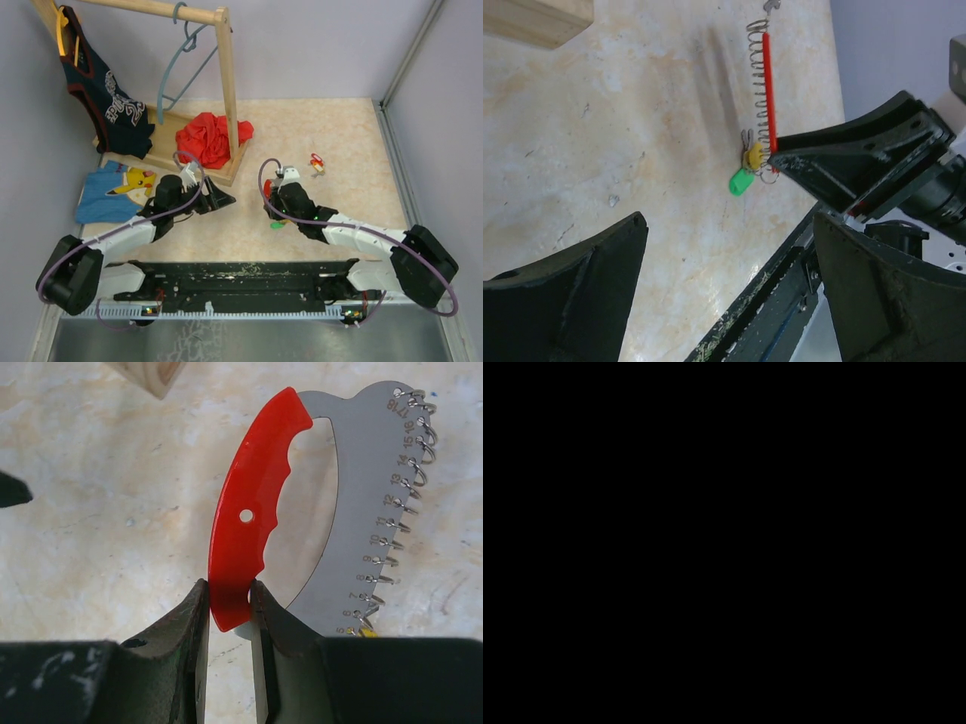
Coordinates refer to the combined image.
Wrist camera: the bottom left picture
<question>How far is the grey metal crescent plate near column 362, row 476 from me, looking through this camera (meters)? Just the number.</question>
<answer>0.164</answer>
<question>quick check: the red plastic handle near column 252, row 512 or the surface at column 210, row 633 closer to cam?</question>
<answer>red plastic handle near column 252, row 512</answer>
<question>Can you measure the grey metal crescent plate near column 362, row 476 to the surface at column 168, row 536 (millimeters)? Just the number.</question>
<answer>147</answer>
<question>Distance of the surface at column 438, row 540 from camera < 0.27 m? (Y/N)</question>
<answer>Y.</answer>
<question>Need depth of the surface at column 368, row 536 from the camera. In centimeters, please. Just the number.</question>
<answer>16.8</answer>
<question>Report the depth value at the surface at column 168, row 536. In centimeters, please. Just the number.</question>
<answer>23.5</answer>
